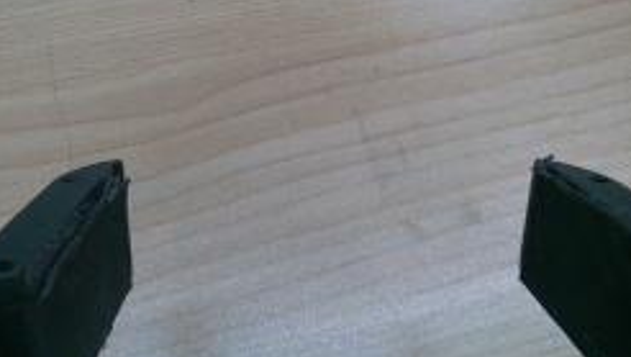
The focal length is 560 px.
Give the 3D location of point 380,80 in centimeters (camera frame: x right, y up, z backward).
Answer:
(2.2, 3.4, -19.4)

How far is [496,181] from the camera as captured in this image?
17.9cm

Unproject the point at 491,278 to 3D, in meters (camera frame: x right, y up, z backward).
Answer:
(0.049, -0.028, -0.164)

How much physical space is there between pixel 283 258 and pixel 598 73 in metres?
0.132

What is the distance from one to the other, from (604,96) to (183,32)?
0.149 metres

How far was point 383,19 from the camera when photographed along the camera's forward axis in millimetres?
208

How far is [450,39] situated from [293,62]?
58mm

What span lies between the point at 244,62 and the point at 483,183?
89 millimetres

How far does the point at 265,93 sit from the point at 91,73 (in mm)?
60

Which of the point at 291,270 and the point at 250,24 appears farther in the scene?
the point at 250,24

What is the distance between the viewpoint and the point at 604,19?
21.5 centimetres

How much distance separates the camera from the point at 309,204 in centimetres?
16.8

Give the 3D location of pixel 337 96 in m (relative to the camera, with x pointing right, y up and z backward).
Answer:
(0.007, 0.028, -0.189)

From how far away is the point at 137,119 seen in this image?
0.575ft

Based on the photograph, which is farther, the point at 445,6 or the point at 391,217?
the point at 445,6

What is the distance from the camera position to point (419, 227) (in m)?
0.169

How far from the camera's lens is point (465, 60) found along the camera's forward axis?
201 millimetres

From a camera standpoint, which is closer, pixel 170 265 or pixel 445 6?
pixel 170 265

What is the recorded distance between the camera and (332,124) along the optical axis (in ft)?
0.602

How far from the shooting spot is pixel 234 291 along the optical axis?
0.495 feet
